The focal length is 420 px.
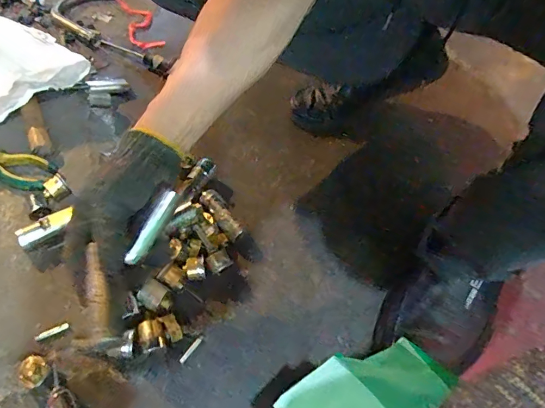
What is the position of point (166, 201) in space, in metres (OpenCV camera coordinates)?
(-0.098, -0.003, 0.372)

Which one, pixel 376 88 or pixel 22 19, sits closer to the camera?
pixel 376 88

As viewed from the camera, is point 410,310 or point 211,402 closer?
point 211,402

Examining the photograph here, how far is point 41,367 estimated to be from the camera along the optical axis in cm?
39.9

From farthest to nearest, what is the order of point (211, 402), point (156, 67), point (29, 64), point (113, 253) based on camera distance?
1. point (156, 67)
2. point (29, 64)
3. point (211, 402)
4. point (113, 253)

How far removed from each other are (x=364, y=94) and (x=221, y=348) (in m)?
0.431

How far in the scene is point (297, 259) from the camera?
54.1 centimetres

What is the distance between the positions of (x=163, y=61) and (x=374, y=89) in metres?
0.372

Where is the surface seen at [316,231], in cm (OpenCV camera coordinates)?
(5.7, 3.5, 56.9)

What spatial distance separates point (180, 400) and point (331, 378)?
169 millimetres

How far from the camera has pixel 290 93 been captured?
2.258 ft

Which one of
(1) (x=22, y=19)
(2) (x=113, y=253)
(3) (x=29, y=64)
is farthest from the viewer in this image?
(1) (x=22, y=19)

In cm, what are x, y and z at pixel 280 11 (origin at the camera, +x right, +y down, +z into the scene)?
(0.6, -18.0, 38.5)

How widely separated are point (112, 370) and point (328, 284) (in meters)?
0.263

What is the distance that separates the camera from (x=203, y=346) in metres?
0.459

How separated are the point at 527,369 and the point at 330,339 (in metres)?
0.310

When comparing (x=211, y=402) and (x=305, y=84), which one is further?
(x=305, y=84)

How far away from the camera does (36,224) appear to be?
0.478m

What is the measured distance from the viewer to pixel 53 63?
596 mm

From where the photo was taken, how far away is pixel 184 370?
0.438 meters

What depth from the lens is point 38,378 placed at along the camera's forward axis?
15.41 inches

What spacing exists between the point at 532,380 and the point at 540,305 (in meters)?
0.431

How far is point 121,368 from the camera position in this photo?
1.398 ft
